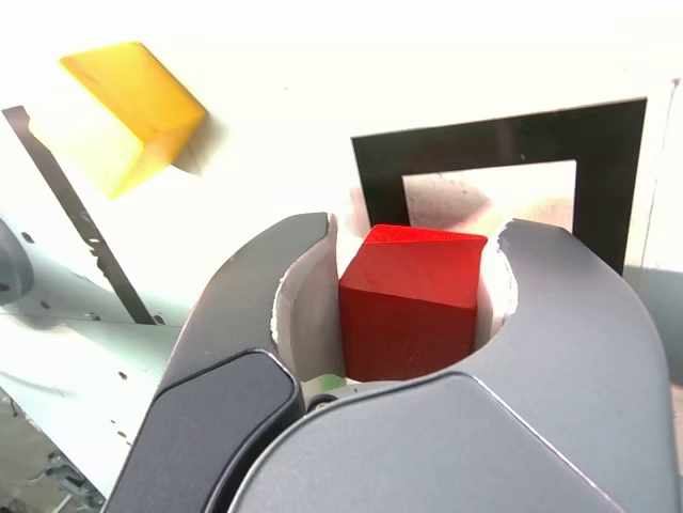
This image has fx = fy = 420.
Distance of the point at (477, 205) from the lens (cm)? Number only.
16

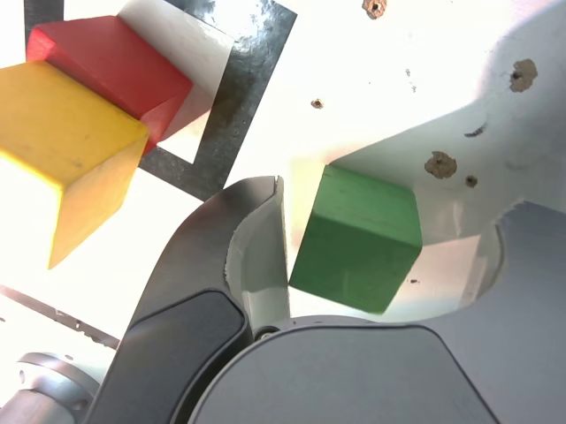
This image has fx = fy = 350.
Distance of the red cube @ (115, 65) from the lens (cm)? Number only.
12

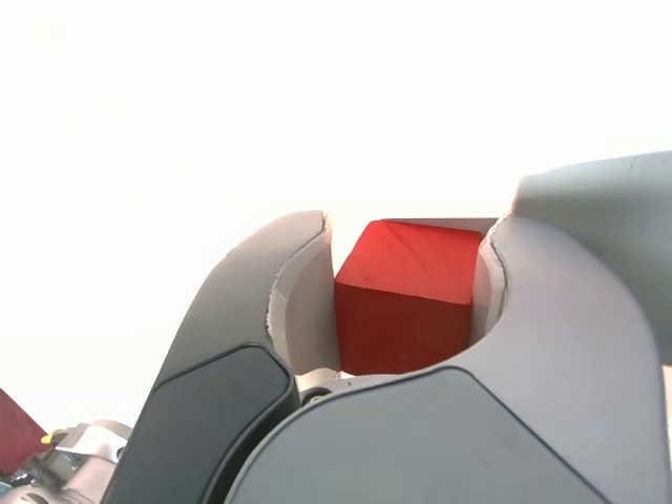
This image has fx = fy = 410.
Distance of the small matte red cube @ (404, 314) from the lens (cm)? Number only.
11

